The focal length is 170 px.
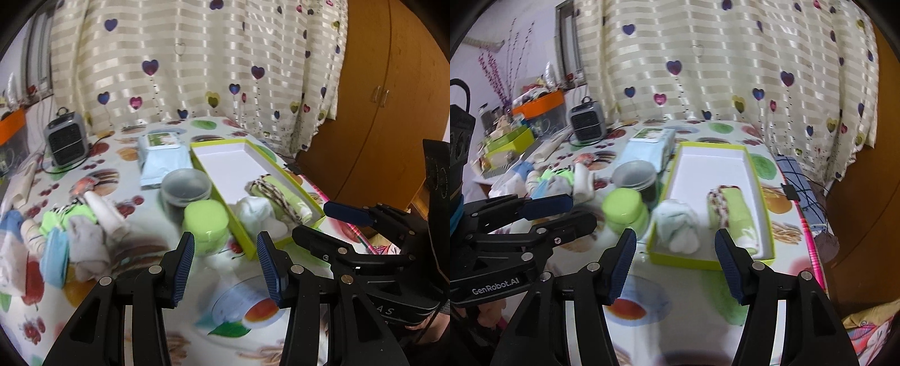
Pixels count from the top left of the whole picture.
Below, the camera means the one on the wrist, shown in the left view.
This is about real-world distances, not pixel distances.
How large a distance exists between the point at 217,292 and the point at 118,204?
215mm

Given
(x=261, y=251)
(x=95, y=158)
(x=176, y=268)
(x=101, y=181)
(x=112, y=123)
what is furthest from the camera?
(x=112, y=123)

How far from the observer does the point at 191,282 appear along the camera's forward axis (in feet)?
0.617

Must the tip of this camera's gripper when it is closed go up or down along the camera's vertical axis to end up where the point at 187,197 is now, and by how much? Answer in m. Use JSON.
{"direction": "up", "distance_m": 0.027}

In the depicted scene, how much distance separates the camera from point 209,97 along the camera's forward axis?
64.4 cm

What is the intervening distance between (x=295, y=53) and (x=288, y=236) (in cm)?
85.0

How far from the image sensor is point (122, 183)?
0.301 metres

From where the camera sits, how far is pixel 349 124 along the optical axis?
28.45 inches

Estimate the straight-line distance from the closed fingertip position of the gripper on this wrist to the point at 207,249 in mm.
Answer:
78

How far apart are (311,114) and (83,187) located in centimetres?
101.4

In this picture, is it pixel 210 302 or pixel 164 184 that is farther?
pixel 164 184

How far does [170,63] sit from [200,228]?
58.8 centimetres

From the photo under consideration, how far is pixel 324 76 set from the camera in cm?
64.5

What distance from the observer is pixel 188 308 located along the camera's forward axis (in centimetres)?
16.2

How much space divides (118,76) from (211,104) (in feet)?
1.323

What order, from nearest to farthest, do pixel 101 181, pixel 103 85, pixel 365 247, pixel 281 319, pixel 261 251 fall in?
pixel 261 251 → pixel 281 319 → pixel 365 247 → pixel 101 181 → pixel 103 85

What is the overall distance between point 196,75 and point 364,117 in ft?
2.768

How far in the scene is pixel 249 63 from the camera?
589 millimetres

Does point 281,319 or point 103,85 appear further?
point 103,85

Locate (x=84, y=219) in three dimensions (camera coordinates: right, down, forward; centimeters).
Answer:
(-18.6, 3.7, 17.2)

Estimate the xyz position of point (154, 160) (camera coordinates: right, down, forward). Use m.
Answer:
(-0.117, -0.052, 0.273)

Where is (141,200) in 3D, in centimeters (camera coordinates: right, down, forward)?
(-14.5, 1.5, 27.7)

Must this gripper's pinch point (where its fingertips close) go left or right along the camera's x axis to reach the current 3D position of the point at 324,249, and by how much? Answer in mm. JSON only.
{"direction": "right", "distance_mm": 72}

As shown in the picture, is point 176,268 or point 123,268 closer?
point 176,268

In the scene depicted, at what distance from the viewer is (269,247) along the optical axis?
98 mm

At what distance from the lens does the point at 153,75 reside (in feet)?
1.620

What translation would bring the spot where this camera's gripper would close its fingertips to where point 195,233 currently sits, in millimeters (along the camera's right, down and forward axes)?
(-31, 11, 49)
